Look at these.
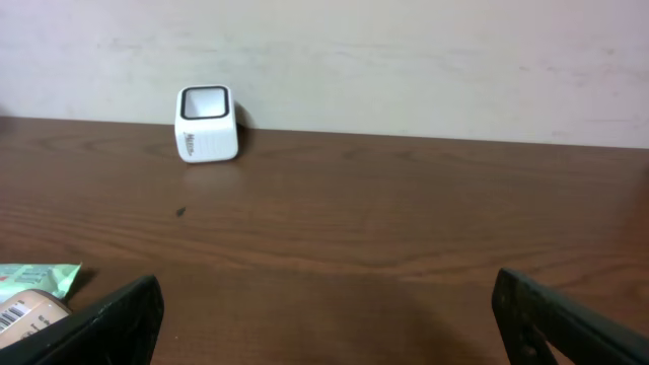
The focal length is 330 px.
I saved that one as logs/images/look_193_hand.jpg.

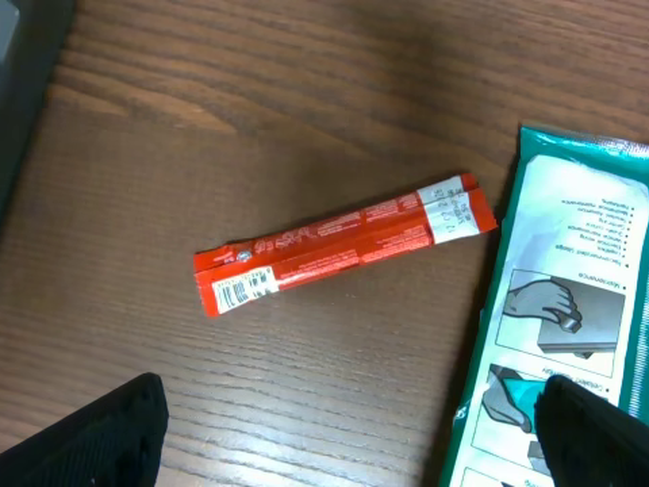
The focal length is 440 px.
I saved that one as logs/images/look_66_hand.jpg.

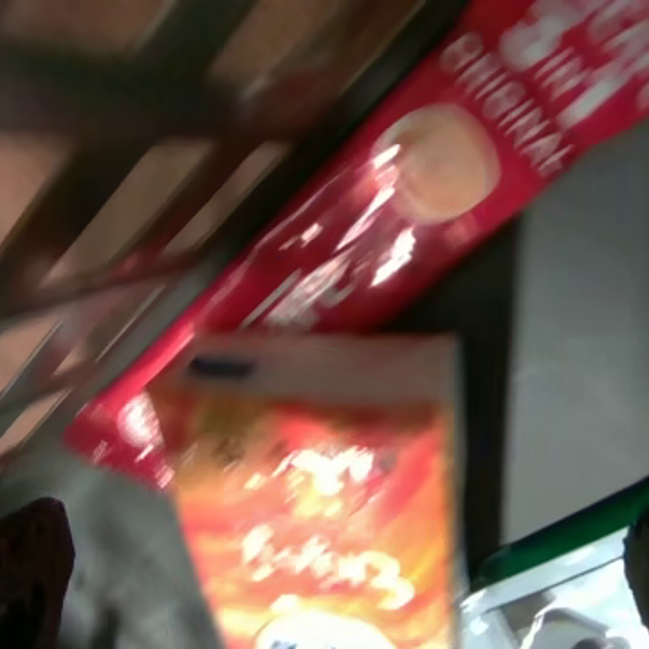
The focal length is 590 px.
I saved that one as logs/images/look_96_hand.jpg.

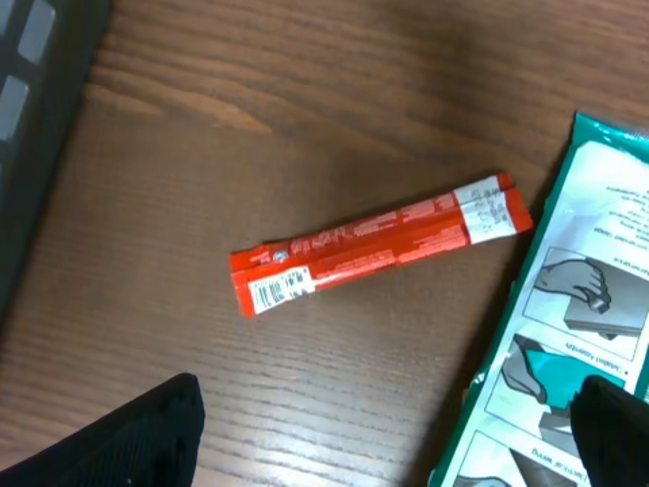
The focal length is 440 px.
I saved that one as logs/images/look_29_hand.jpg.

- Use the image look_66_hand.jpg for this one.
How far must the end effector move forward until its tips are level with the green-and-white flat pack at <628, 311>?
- Roughly 94 millimeters ahead of the tips.
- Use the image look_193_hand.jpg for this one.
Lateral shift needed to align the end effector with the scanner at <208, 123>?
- Probably 163 millimeters left.
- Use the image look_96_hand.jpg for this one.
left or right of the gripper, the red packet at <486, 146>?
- Hmm, right.
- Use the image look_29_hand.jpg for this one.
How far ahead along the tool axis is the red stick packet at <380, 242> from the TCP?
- Roughly 132 millimeters.
